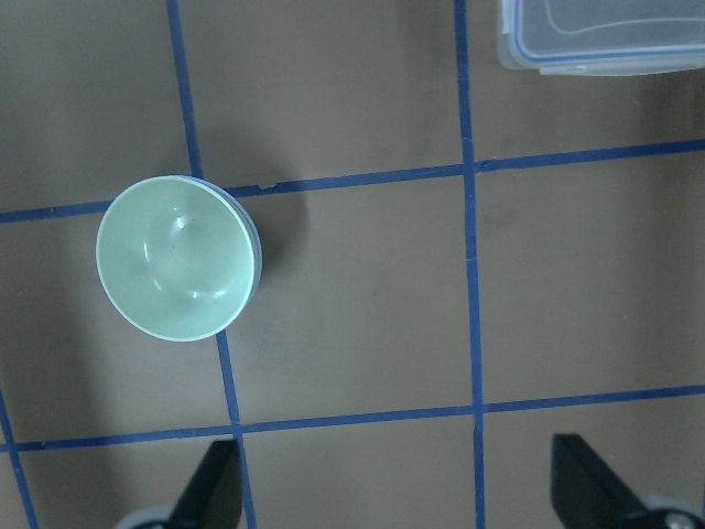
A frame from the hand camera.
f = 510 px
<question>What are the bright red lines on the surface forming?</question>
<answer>The lines are blue rather than red, and they form a grid.</answer>
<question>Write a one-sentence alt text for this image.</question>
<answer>A pale green bowl and part of a clear plastic container sit on a grey-brown surface marked with a grid, with dark gripper fingers at the bottom edge.</answer>
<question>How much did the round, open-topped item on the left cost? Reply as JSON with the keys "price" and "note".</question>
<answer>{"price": null, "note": "The price can't be told from the photo."}</answer>
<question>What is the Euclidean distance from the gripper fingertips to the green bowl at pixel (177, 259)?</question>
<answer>From the end effector fingertips to the green bowl at pixel (177, 259) it is 0.366 metres.</answer>
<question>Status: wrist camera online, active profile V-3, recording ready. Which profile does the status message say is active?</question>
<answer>Profile V-3</answer>
